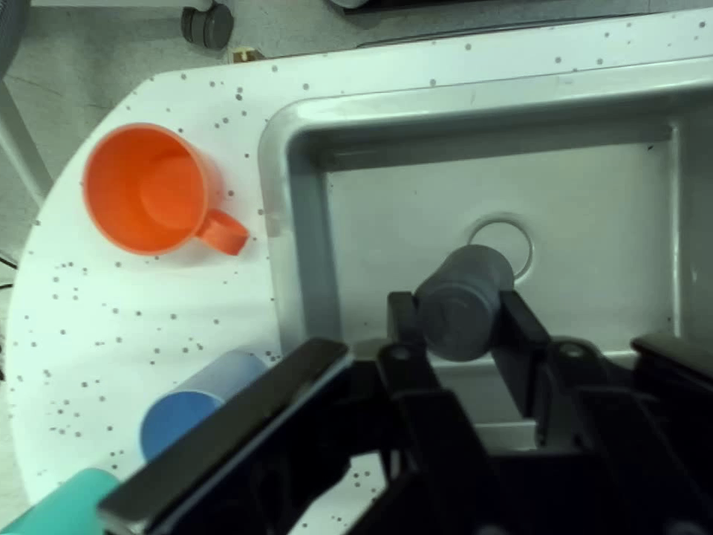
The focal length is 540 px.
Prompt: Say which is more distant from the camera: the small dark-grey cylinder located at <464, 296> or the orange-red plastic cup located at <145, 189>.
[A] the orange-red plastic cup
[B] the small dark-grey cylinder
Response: [A]

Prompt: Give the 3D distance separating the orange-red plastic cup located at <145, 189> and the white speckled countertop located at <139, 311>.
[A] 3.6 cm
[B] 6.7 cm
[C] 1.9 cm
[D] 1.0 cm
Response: [B]

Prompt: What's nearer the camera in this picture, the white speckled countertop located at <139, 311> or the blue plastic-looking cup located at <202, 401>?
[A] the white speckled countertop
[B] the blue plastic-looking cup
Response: [B]

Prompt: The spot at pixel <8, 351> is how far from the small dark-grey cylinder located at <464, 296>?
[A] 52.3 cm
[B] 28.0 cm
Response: [B]

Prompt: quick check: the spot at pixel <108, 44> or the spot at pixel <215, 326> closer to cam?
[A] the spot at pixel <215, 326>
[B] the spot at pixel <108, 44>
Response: [A]

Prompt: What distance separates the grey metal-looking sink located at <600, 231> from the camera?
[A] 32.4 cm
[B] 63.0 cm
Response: [A]

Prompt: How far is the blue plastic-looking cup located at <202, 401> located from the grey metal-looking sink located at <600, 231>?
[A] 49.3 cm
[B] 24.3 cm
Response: [B]

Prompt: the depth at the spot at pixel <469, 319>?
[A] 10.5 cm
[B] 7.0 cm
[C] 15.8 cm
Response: [C]

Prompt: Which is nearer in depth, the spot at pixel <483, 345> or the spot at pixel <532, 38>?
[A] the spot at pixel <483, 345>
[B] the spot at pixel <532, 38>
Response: [A]

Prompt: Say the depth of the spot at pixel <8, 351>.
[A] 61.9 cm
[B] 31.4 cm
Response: [B]

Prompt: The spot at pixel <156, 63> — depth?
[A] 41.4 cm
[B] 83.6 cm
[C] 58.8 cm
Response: [B]

